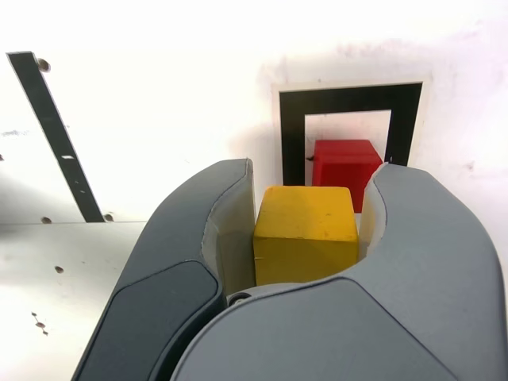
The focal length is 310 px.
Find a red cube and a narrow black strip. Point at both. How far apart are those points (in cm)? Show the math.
Red cube: pixel (344, 163), depth: about 19.8 cm
Narrow black strip: pixel (24, 63), depth: about 22.0 cm
Difference across the image: about 23.5 cm
Depth difference = 22.0 - 19.8 = 2.2 cm
Distance = sqrt(difference across the image^2 + depth difference^2) = sqrt(23.5^2 + 2.2^2) = 23.6 cm
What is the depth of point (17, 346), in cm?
41.8
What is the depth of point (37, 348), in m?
0.419
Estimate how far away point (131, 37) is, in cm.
20.7
